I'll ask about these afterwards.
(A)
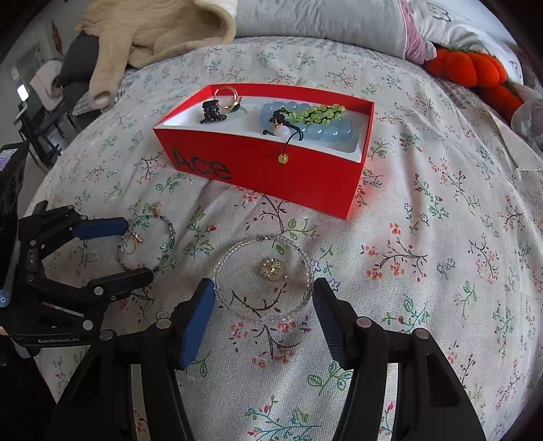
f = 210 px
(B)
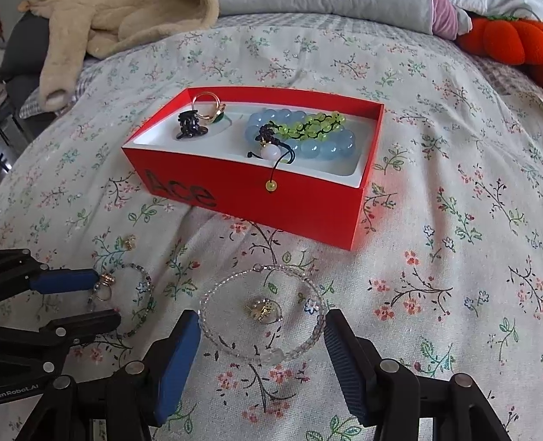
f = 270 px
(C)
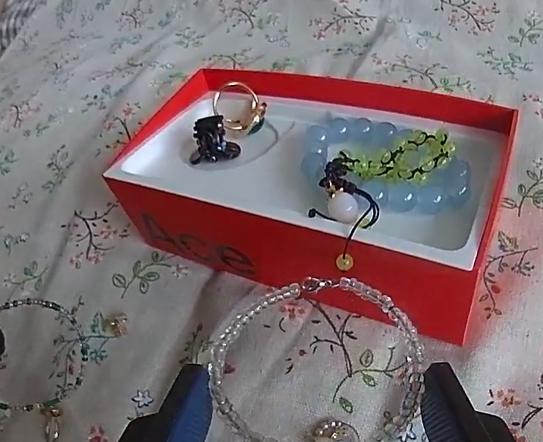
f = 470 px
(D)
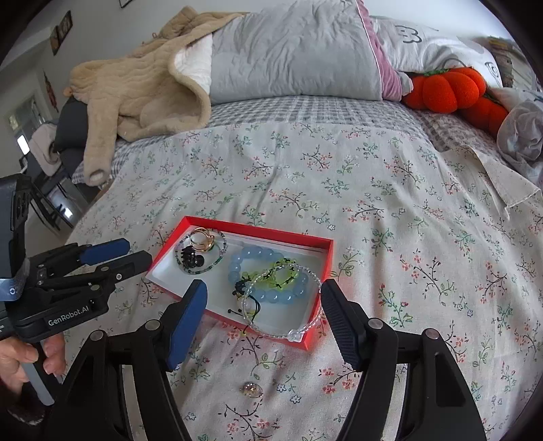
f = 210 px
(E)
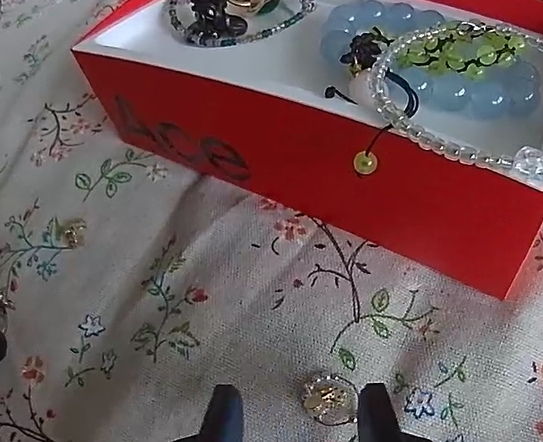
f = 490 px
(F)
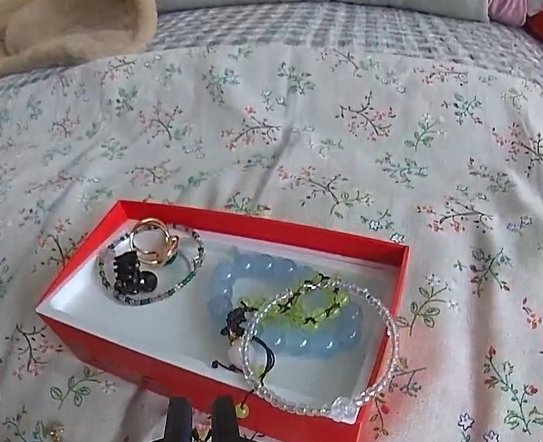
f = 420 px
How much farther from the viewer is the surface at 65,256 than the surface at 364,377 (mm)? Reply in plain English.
Measured from the camera, the surface at 65,256 sits behind the surface at 364,377 by 156 millimetres.
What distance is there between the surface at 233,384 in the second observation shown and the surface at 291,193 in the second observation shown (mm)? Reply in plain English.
The surface at 291,193 in the second observation shown lies at a distance from the surface at 233,384 in the second observation shown of about 108 millimetres.
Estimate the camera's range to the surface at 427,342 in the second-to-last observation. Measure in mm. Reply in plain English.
The distance from the camera to the surface at 427,342 in the second-to-last observation is 141 millimetres.
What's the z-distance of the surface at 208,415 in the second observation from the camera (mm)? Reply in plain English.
The distance between the lens and the surface at 208,415 in the second observation is 107 millimetres.
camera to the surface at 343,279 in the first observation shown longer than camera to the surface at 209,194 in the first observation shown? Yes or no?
No
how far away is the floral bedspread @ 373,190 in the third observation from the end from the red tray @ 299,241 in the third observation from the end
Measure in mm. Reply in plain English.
The direct distance between the red tray @ 299,241 in the third observation from the end and the floral bedspread @ 373,190 in the third observation from the end works out to 189 millimetres.
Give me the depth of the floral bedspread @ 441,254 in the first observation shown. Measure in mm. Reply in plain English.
The distance from the camera to the floral bedspread @ 441,254 in the first observation shown comes out to 125 millimetres.
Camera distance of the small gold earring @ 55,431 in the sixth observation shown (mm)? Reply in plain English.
The distance between the lens and the small gold earring @ 55,431 in the sixth observation shown is 196 millimetres.
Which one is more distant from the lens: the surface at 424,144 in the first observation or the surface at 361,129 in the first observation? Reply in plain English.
From the camera's viewpoint, the farther of the surface at 424,144 in the first observation and the surface at 361,129 in the first observation is the surface at 424,144 in the first observation.
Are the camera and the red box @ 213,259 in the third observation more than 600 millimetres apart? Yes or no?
No
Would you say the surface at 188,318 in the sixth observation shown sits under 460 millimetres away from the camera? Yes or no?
Yes
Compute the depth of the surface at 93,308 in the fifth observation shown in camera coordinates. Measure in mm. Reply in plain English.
The surface at 93,308 in the fifth observation shown has a depth from the camera of 176 millimetres.
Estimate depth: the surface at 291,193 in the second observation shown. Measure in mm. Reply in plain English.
As far as I can tell, the surface at 291,193 in the second observation shown is 143 millimetres from the camera.
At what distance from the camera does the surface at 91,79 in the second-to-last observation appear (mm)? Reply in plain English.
The surface at 91,79 in the second-to-last observation appears at a camera distance of 187 millimetres.
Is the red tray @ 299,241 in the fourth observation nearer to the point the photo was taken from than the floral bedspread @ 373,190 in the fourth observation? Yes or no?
Yes
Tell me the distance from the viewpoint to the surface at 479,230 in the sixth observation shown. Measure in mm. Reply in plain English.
The camera sees the surface at 479,230 in the sixth observation shown at a depth of 270 millimetres.
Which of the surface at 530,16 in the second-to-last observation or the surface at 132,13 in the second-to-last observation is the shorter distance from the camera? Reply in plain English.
Out of the surface at 530,16 in the second-to-last observation and the surface at 132,13 in the second-to-last observation, closest to the camera is the surface at 530,16 in the second-to-last observation.
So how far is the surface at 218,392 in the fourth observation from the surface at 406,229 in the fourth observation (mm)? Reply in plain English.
The straight-line distance between the surface at 218,392 in the fourth observation and the surface at 406,229 in the fourth observation is 282 millimetres.
